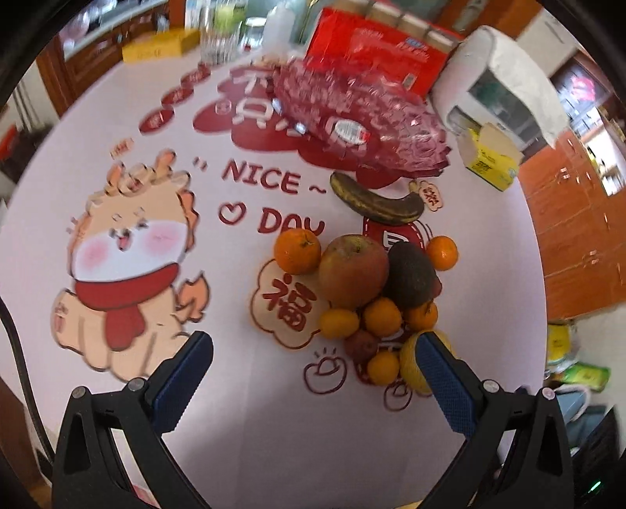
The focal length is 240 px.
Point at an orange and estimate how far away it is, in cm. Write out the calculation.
Location: (296, 248)
Opposite edges: (273, 251), (321, 251)
Span in pixels = 321 − 273 = 48 px
Physical span ≈ 4.4 cm
Depth = focal length × physical span / span in pixels = 240 × 4.4 / 48 = 22.0 cm
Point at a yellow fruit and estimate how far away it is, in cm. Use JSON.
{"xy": [383, 366], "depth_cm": 20.8}
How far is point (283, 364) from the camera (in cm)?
21.3
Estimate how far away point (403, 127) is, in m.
0.330
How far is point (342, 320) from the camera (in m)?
0.212
